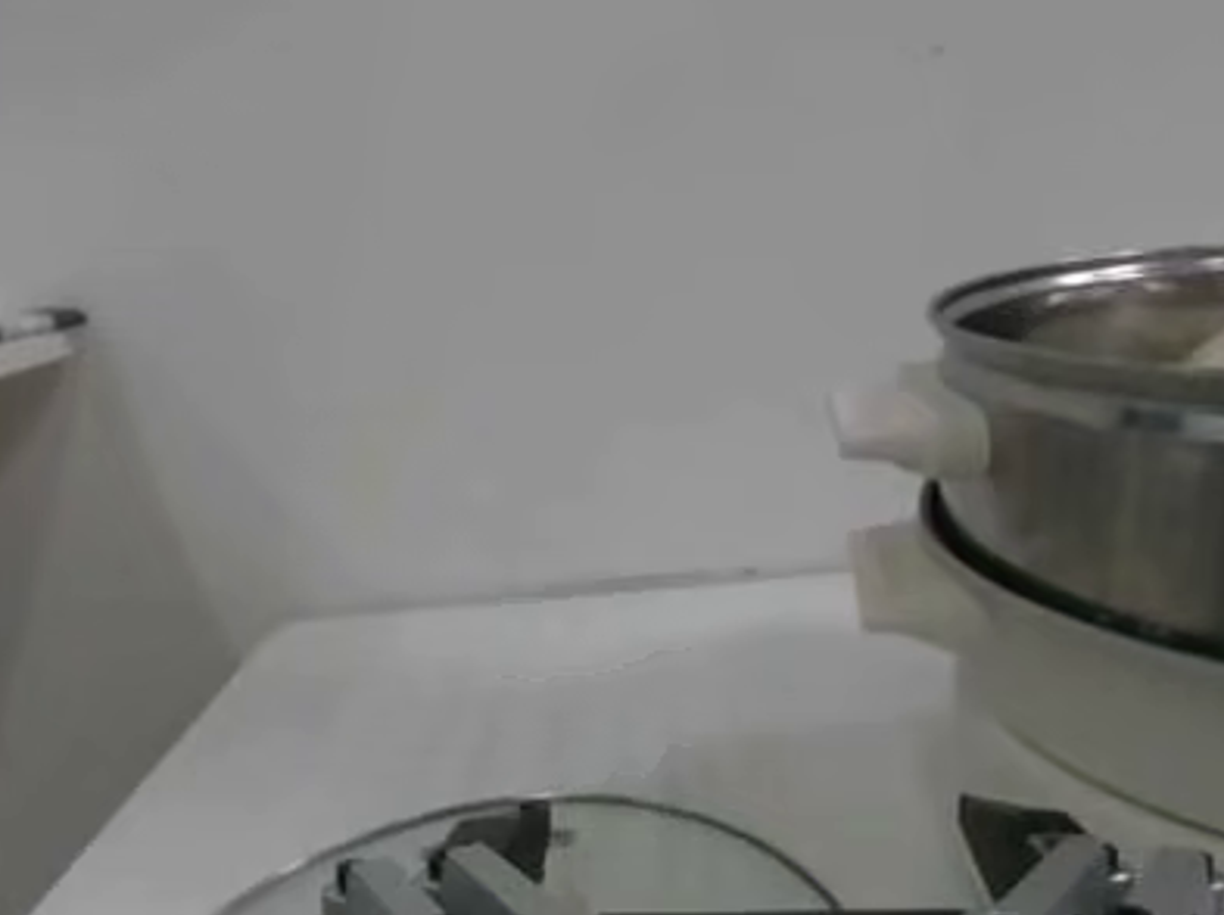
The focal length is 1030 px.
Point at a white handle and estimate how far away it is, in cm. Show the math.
Location: (914, 424)
Endpoints: (833, 421), (985, 421)
Size in pixels = 985 - 833 = 152 px
Actual size ≈ 5.0 cm
Depth = focal length × actual size / size in pixels = 1030 × 5.0 / 152 = 33.9 cm
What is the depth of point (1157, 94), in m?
0.605
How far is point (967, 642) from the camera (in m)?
0.338
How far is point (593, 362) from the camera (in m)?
0.663
